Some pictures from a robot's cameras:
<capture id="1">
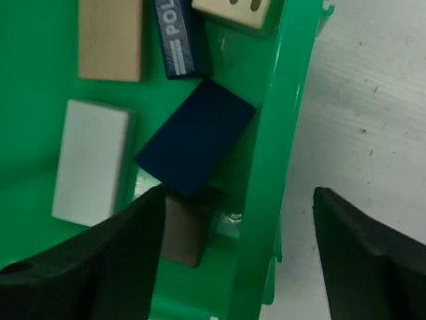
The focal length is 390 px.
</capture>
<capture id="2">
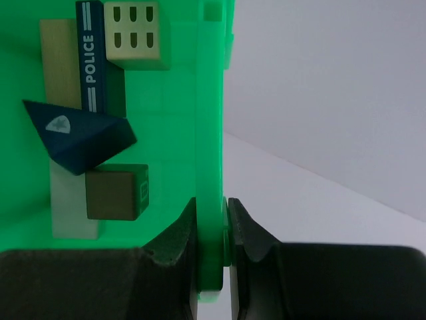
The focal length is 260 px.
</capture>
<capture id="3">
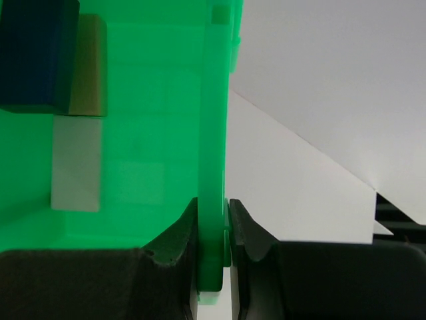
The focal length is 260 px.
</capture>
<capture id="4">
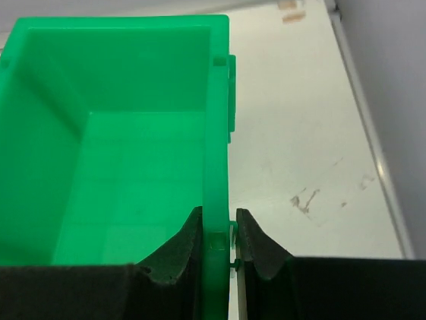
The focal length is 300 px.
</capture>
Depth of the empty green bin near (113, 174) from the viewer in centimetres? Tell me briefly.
Its depth is about 20.3 centimetres.

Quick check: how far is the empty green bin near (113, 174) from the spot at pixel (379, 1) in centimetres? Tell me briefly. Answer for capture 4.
About 29.2 centimetres, straight-line.

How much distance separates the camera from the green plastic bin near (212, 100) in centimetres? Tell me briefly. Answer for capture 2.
The depth is 10.4 centimetres.

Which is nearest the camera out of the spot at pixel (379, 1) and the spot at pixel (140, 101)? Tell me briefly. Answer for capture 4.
The spot at pixel (140, 101).

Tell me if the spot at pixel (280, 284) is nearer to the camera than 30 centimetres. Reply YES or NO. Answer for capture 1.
YES.

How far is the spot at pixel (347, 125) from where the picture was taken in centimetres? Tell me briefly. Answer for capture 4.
It's roughly 32.7 centimetres from the lens.

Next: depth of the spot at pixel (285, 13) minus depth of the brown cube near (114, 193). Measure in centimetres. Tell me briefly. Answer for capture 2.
It's 19.6 centimetres farther away.

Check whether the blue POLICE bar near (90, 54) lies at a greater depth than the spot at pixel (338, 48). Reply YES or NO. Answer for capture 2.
NO.

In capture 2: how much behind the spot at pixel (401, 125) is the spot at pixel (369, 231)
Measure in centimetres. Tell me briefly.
The spot at pixel (369, 231) is 6.6 centimetres farther back.

